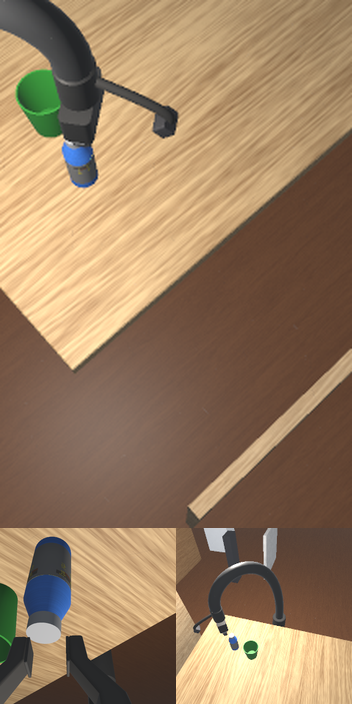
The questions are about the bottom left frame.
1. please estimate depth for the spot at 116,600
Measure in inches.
12.7 inches
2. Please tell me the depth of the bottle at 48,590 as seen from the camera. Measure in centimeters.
17.5 centimeters
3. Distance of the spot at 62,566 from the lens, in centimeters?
20.4 centimeters
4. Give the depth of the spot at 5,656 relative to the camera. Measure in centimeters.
26.6 centimeters
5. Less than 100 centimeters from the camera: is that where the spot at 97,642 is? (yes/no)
yes
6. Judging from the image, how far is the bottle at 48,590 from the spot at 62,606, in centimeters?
1.9 centimeters
